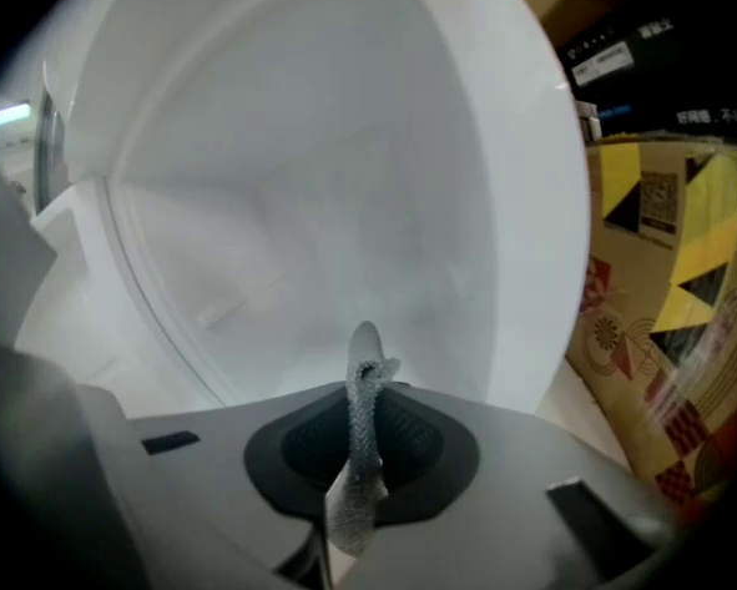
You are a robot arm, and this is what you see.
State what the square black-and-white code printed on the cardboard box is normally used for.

It is normally scanned with a phone or reader to open a link or get information.

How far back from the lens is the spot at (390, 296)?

246 millimetres

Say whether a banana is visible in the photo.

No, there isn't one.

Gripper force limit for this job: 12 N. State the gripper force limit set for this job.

The gripper force limit is 12 N.

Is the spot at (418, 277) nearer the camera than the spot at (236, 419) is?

No

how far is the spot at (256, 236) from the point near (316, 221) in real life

94 millimetres

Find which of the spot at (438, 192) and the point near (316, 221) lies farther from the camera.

The point near (316, 221)

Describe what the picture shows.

A wide-angle view from a grey gripper shows a glossy white, hollow interior ahead, with a patterned cardboard box and a black package on the right.

